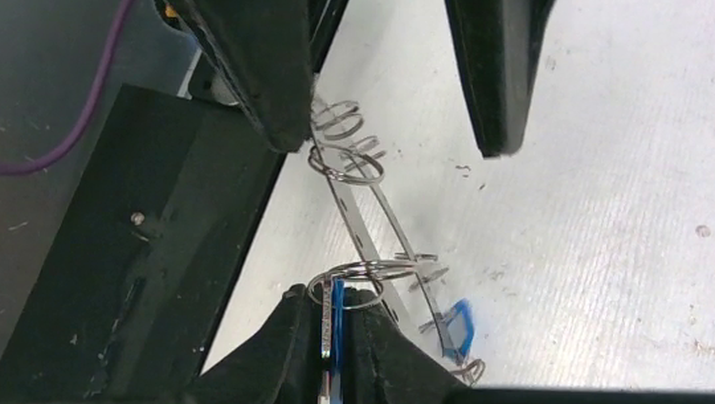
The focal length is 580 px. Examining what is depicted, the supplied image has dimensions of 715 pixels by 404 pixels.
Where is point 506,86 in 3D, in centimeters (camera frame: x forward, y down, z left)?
(10.6, -2.1, -2.7)

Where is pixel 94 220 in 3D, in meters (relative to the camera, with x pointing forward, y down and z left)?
(0.380, 0.013, 0.177)

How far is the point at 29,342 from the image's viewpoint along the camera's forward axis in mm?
362

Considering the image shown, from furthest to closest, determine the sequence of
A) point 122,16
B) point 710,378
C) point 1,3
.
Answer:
point 1,3
point 122,16
point 710,378

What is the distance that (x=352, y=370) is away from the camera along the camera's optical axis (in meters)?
0.105

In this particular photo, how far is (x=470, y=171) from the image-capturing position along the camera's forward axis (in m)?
0.341

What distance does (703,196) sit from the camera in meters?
0.312

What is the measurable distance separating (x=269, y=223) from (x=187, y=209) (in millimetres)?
57

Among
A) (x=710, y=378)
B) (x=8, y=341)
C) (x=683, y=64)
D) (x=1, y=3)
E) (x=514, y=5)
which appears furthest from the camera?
(x=1, y=3)

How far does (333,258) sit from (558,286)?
0.418 feet

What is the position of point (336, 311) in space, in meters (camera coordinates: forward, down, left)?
(0.119, 0.023, 0.004)

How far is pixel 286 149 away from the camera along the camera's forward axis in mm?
147

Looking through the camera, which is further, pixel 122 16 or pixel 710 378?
pixel 122 16

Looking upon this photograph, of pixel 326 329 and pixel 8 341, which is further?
pixel 8 341

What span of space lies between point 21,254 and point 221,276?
0.493 ft

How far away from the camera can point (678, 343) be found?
0.292 meters

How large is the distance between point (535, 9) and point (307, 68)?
0.059 m

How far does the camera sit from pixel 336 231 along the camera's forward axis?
34.7 cm

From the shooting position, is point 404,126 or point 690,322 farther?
point 404,126

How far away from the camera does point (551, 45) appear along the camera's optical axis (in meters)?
0.356

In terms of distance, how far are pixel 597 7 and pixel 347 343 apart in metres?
0.321

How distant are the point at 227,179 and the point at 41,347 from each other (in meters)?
0.162

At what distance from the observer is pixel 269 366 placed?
0.089m
